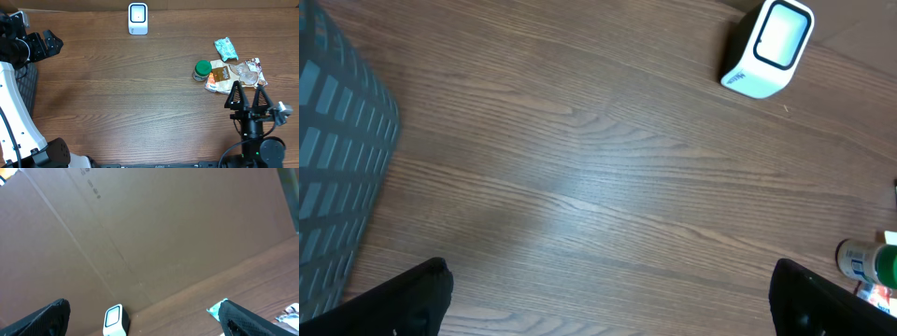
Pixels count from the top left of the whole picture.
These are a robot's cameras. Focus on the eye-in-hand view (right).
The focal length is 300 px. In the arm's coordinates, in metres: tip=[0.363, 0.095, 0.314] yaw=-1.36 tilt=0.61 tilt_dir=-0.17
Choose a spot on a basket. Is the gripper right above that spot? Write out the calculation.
Basket: at (337, 160)
Going straight down, the gripper lands at: (536, 218)
Offset right in the image ≈ -0.162 m
Offset up in the image ≈ 0.052 m
Image right, in the arm's axes = (cos(yaw), sin(yaw)) = (cos(-1.36), sin(-1.36)) = (0.209, -0.978)
Image up, in the arm's axes = (-sin(yaw), cos(yaw)) = (0.978, 0.209)
Move = offset right × image right + offset up × image up = -0.162 × (0.209, -0.978) + 0.052 × (0.978, 0.209) = (0.017, 0.169) m
New position = tip + move = (0.363, 0.095) + (0.017, 0.169) = (0.380, 0.264) m
Length of the move = √(0.017² + 0.169²) = 0.170 m
Lined up (within 0.02 m)? 0.170 ≥ 0.02, so no
